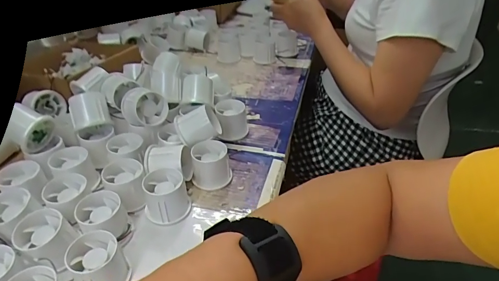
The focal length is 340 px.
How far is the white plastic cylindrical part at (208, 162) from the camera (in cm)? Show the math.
Edges: (211, 140), (211, 190)
Physical size: about 7.2 cm
Size in pixels = 190 - 140 = 50 px
Depth = focal length * physical size / size in pixels = 340 * 7.2 / 50 = 49.0 cm
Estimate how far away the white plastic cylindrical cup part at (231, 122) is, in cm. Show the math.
Edges: (231, 98), (231, 141)
Physical size: about 7.2 cm
Size in pixels = 141 - 98 = 43 px
Depth = focal length * physical size / size in pixels = 340 * 7.2 / 43 = 56.9 cm
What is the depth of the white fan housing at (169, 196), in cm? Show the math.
Edges: (167, 168), (167, 224)
Physical size: about 7.3 cm
Size in pixels = 224 - 168 = 56 px
Depth = focal length * physical size / size in pixels = 340 * 7.3 / 56 = 44.3 cm
